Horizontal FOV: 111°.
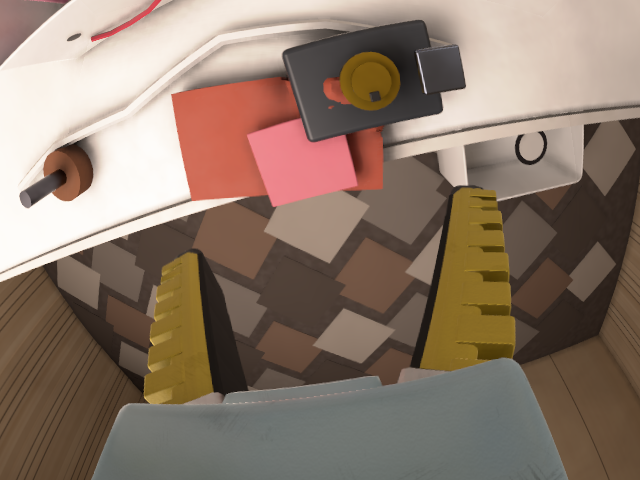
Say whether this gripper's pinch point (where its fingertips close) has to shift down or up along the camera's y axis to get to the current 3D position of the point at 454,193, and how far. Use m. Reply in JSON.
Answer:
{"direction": "up", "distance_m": 0.021}

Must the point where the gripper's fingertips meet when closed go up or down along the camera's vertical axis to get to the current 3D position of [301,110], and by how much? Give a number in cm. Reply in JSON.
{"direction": "up", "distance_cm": 11.6}

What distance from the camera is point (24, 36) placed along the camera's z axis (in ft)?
0.64

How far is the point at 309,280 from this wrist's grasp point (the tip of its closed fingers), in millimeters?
1272

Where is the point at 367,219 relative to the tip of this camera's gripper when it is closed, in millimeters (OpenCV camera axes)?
(178, -81, 1108)

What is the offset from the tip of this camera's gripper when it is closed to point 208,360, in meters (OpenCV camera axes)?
(-0.032, 0.029, -0.060)

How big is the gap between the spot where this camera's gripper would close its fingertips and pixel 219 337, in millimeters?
62

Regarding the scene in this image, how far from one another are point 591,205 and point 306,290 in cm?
140.5

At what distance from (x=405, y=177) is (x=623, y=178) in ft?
3.79

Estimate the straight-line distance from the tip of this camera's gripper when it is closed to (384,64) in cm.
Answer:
17.2

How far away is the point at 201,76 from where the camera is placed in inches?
11.92

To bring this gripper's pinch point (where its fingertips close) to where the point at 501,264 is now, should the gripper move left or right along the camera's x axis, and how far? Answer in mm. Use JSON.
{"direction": "right", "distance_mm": 45}

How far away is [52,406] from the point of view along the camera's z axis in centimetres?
121.8

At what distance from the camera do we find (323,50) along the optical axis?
0.25m

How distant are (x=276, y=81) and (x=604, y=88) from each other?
1.335 feet

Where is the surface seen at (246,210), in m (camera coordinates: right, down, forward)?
(-0.281, -0.113, 1.239)

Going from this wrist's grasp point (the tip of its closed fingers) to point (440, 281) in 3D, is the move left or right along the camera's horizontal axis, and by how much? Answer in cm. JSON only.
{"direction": "right", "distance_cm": 2.9}

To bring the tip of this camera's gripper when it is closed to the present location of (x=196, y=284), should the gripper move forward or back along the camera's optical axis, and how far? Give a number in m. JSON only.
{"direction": "back", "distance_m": 0.025}

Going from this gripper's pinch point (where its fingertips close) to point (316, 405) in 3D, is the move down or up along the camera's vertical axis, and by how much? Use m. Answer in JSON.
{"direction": "down", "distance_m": 0.024}

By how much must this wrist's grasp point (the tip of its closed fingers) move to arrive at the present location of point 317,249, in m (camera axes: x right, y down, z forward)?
(-0.013, 0.035, 1.180)
